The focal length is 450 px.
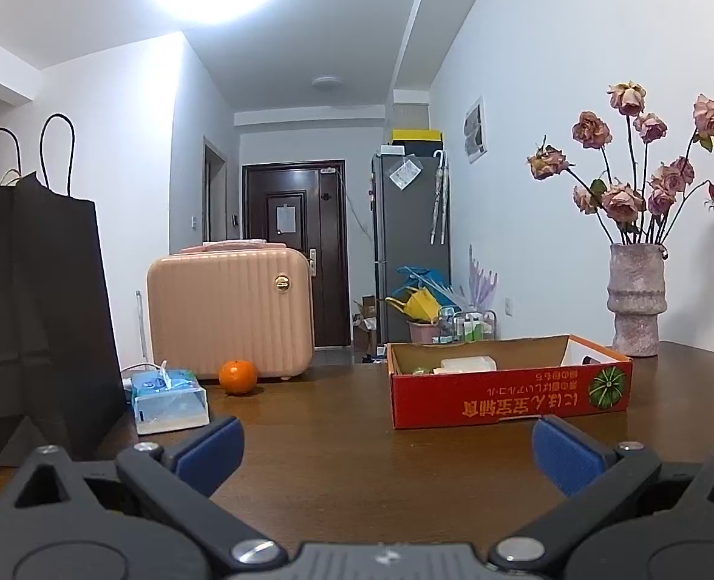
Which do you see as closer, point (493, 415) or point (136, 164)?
point (493, 415)

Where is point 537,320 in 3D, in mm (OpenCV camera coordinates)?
(778, 130, 1854)

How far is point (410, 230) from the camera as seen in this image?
11.117 feet

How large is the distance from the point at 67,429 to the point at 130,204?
2.798 metres

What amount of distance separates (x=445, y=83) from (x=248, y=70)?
1.759 metres

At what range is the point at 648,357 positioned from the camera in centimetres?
78.7

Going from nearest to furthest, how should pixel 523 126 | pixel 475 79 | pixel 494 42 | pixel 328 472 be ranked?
pixel 328 472
pixel 523 126
pixel 494 42
pixel 475 79

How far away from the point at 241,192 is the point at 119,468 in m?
5.260

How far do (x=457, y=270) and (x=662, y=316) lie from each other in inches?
87.09

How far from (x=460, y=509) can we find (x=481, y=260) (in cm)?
241.6

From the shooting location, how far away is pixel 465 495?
1.180ft

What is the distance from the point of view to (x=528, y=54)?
66.87 inches

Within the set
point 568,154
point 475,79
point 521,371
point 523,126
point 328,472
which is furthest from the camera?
point 475,79

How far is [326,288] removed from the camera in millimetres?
5124

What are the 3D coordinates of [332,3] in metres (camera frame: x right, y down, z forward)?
(-0.200, -1.949, 2.642)

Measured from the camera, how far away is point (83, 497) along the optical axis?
6.7cm

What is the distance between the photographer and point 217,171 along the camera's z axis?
4273 millimetres

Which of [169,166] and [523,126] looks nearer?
[523,126]

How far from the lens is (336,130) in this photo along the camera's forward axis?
5.014 m

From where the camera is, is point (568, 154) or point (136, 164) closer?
point (568, 154)

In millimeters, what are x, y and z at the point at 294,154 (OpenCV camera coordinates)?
(-724, -1552, 5006)

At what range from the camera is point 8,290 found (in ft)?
1.272

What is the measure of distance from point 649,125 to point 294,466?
77.6cm
